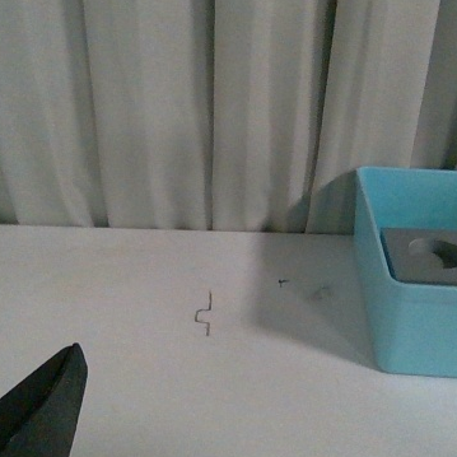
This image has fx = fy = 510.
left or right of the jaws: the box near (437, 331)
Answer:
right
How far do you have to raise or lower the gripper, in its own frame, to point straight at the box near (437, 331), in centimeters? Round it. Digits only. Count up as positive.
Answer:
-20
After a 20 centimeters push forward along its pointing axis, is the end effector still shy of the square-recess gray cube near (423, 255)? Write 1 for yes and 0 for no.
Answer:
1
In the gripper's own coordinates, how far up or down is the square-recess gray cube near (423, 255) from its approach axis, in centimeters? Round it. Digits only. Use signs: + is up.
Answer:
-18
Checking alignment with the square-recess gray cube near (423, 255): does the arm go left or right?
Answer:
right
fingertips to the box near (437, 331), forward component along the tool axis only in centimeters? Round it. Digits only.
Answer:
25
